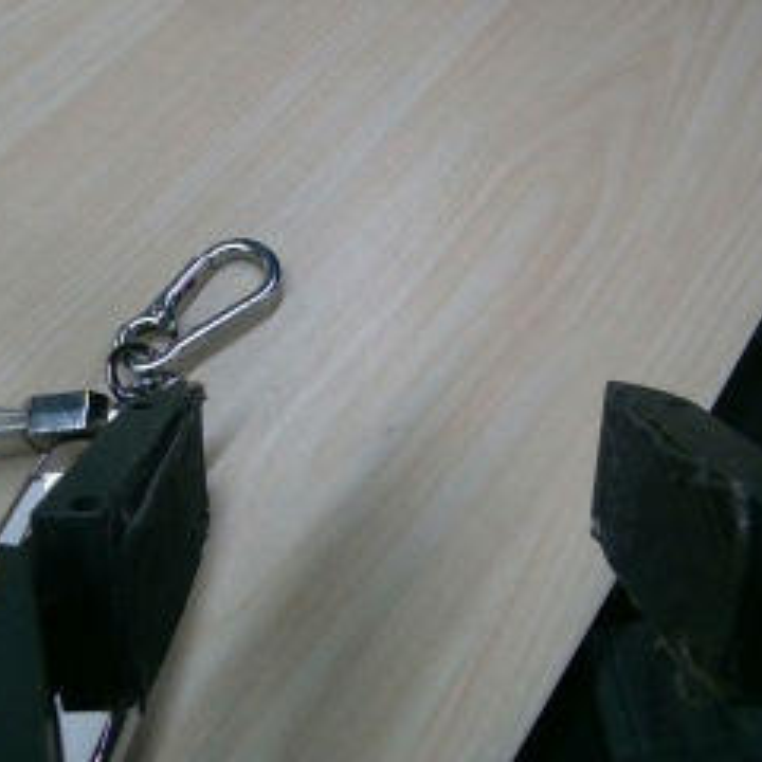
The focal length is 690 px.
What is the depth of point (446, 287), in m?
0.174
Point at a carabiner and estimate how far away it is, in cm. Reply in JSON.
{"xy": [150, 357], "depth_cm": 16.1}
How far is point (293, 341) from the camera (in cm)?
16.7
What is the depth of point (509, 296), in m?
0.173
